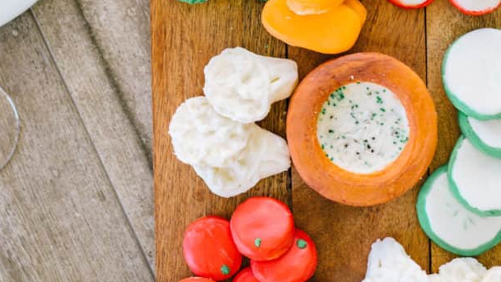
What's the distance to the spot at pixel (166, 72) from the camera position (millimeters)? 811
Estimate depth: the round orange bowl at (339, 176). Answer in millimeters. 757
Guess how far the spot at pixel (489, 178) is from the lens. Answer in millimeters. 783
How far apart, point to point, are the round orange bowl at (339, 176) and the spot at pixel (489, 178) (millimeters)? 115
How far is the spot at pixel (277, 90) from where the picture was taken (millimeters)? 781
depth from camera for the spot at pixel (418, 145)
Answer in millimeters. 748
